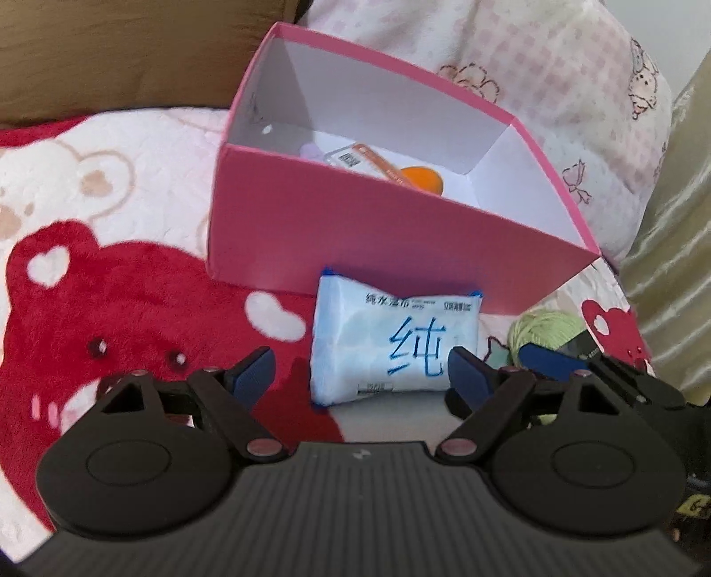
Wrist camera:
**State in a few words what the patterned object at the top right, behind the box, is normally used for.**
Resting the head on

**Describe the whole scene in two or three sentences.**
An open pink box with a white interior sits on a red and white blanket with a bear design, with a few small items inside it. A white and blue packet lies in front of the box, and a ball of green yarn is partly hidden to the right. Pillows are behind the box, and a black gripper is in the foreground.

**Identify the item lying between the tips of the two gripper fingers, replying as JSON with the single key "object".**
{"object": "packet of wet wipes"}

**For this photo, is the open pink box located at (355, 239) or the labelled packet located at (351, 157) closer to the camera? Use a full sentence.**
For the open pink box located at (355, 239) versus the labelled packet located at (351, 157), closer to the camera is the open pink box.

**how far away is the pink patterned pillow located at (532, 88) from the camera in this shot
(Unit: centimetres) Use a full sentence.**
The distance between the camera and the pink patterned pillow located at (532, 88) comes out to 32.3 cm.

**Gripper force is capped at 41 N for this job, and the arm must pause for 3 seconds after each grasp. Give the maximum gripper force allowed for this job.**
41 N

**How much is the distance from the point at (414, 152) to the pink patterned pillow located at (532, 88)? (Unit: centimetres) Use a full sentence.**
The segment joining the point at (414, 152) and the pink patterned pillow located at (532, 88) has a length of 18.0 cm.

